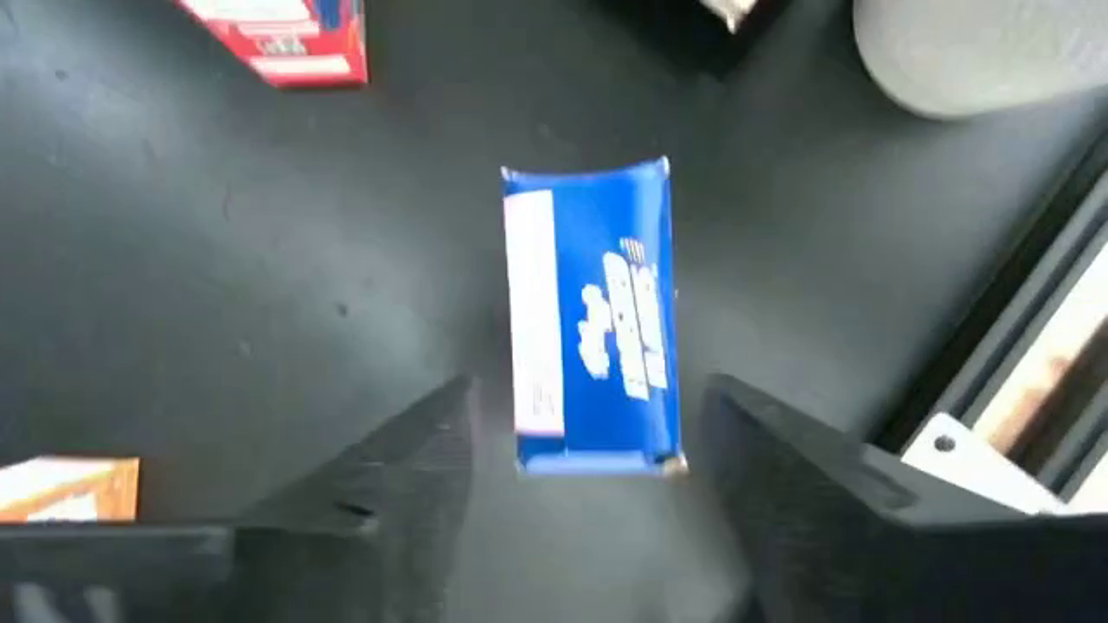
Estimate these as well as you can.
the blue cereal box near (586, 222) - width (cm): 3.8
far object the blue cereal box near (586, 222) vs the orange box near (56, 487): orange box
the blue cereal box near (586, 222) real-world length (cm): 6.8
